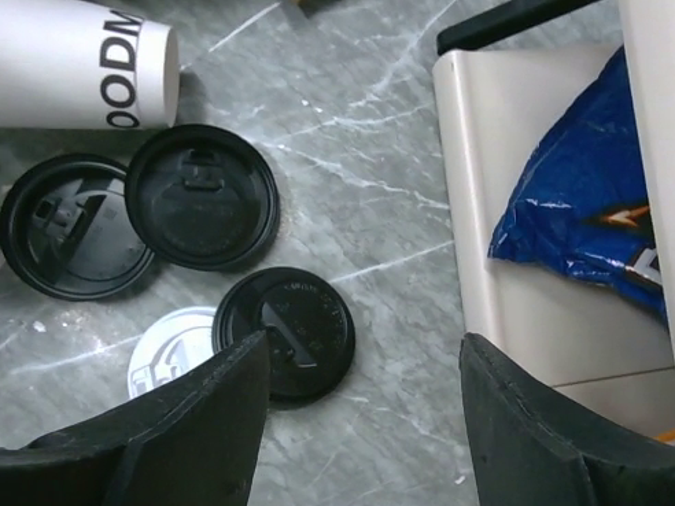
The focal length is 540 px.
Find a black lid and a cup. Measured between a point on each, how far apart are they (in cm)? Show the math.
Black lid: pixel (305, 316), depth: about 33.5 cm
Cup: pixel (26, 56), depth: about 28.3 cm
Difference in the image plane: about 20.0 cm
Depth difference = 33.5 - 28.3 = 5.2 cm
Total distance = sqrt(difference in the image plane^2 + depth difference^2) = sqrt(20.0^2 + 5.2^2) = 20.7 cm
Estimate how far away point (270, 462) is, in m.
0.350
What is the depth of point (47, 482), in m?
0.053
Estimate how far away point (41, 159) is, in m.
0.349
